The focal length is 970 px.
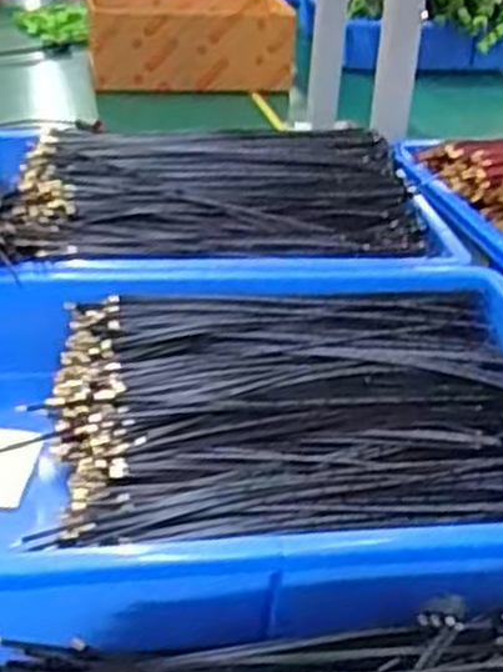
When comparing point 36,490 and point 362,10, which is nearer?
point 36,490

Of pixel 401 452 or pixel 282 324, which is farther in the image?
pixel 282 324

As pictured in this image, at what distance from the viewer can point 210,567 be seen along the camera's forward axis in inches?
17.28

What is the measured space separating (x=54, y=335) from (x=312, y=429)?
0.202m

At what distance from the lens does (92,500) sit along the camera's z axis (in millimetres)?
535

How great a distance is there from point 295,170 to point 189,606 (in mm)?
425

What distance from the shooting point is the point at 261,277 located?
713 millimetres

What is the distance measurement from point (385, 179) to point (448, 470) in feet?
1.008

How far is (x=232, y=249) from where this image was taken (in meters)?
0.730

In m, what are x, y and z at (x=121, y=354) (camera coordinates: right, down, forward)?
(-0.086, 0.012, 0.637)

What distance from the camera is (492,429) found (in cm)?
61.8

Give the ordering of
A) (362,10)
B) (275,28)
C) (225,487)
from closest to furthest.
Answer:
(225,487)
(275,28)
(362,10)

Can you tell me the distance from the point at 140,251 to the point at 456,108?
0.984 m

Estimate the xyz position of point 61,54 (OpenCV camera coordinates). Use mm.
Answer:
(-298, -443, 1516)

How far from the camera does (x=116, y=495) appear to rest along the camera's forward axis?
0.532 m

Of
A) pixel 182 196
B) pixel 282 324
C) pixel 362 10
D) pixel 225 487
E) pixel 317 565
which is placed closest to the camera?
pixel 317 565

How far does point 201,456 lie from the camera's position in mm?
563

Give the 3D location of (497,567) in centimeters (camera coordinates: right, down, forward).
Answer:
(12.2, 11.5, 47.9)

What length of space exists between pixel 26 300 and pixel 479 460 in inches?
12.68

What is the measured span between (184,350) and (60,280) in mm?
105

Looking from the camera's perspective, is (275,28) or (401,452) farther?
(275,28)

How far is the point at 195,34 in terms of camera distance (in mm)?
1312

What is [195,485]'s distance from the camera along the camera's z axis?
1.772 feet
